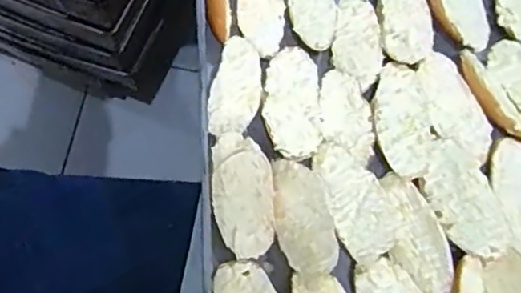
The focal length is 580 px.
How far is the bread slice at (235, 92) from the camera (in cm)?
42.6
